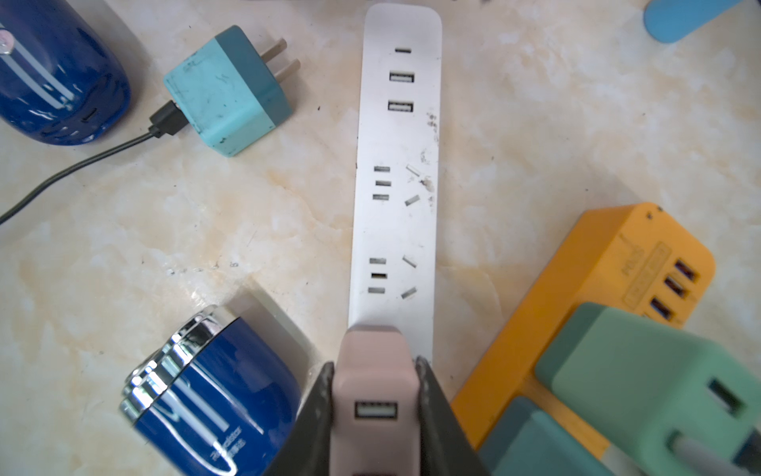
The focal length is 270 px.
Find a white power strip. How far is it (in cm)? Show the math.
Location: (400, 96)
Endpoints: (356, 180), (437, 182)
Size in the image = √((437 - 356)² + (182 - 180)²) = 81 px
Actual size ≈ 4.0 cm
Distance = focal length · actual size / size in the image = 270 · 4.0 / 81 = 13.3 cm
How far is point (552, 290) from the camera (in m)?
0.137
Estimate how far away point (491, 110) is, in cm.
16.1
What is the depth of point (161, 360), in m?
0.111
